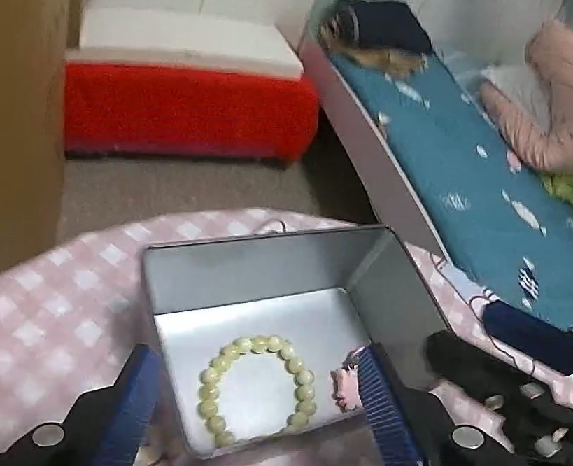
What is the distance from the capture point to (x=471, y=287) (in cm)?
34.3

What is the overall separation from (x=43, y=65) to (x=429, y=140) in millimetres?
953

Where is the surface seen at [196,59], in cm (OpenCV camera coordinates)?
(-24.4, -48.0, 111.0)

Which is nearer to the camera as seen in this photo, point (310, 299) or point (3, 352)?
point (3, 352)

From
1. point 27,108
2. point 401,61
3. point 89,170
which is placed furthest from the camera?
point 401,61

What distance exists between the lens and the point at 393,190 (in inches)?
41.28

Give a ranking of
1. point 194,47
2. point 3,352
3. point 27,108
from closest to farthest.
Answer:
1. point 3,352
2. point 27,108
3. point 194,47

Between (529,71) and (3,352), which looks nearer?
(3,352)

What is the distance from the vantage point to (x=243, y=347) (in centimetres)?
23.5

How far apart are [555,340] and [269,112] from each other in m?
1.190

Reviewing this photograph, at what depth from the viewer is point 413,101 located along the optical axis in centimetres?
125.5

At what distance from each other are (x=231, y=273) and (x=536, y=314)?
2.743 ft

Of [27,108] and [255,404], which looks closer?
[255,404]

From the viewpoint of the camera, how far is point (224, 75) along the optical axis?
1.141 meters

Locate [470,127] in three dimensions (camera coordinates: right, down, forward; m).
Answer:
(0.605, -0.346, 1.301)

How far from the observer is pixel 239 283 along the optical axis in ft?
0.778

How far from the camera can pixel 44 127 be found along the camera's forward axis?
2.338 feet

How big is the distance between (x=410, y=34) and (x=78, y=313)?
1373 millimetres

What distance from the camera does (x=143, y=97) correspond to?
42.88 inches

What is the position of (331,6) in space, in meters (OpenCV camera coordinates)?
(0.160, -0.769, 1.325)

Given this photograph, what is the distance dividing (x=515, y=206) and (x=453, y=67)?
772 millimetres

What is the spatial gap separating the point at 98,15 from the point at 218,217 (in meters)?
1.163

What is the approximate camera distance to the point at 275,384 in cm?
23.2
